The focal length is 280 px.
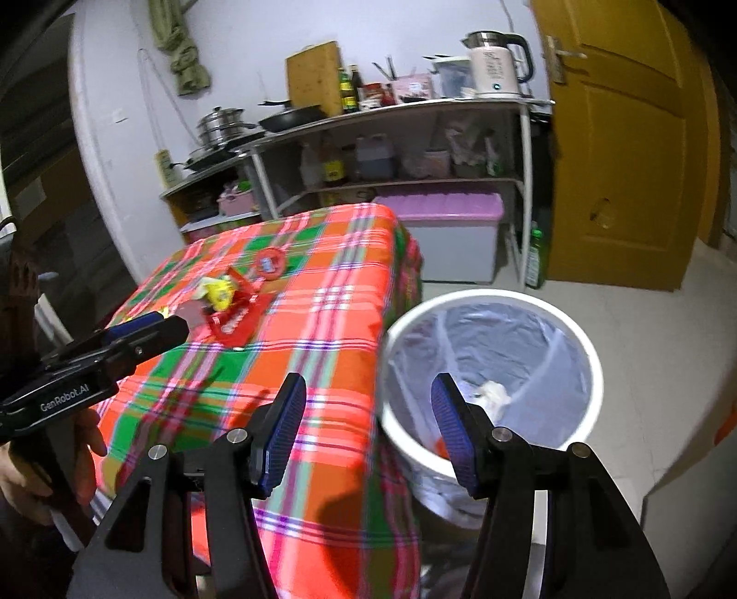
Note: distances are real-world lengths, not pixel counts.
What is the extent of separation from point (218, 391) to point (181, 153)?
172.8 cm

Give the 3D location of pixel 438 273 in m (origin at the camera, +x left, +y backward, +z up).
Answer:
(-0.293, -1.125, 0.144)

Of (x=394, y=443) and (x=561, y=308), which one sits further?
(x=561, y=308)

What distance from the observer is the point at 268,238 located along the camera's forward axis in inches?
20.79

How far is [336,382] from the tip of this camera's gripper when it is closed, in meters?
0.103

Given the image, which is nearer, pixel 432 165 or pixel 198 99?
pixel 432 165

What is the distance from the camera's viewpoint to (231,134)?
1.100 metres

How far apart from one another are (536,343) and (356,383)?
0.824ft

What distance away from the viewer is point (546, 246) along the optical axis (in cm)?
93.9

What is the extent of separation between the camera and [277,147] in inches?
43.92

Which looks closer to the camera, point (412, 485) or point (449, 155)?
point (412, 485)

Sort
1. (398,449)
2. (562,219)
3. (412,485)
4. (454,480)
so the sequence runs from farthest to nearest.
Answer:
(562,219)
(412,485)
(398,449)
(454,480)

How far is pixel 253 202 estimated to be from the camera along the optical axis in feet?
3.633

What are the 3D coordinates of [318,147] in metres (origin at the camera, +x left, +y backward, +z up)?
(0.230, -1.168, 0.765)

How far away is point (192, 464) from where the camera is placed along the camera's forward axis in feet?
0.204

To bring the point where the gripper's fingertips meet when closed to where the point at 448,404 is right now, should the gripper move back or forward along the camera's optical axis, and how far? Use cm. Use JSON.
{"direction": "back", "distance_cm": 3.5}

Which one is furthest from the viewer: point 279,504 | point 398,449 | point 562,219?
point 562,219

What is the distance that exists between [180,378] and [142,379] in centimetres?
8.1

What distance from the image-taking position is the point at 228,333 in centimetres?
30.1

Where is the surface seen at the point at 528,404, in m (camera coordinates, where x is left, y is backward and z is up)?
(-0.219, -0.324, -0.129)

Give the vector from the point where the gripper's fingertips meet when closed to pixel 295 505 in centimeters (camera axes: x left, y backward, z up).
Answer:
(4.8, -1.9, -9.2)

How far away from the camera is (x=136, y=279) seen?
1225 mm

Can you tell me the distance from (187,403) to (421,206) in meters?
1.014

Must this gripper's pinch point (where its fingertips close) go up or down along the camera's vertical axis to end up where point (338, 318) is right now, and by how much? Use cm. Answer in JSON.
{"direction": "up", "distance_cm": 2.7}

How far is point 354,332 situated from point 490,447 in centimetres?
20.7

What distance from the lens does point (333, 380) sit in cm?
22.7

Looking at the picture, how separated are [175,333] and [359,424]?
143mm
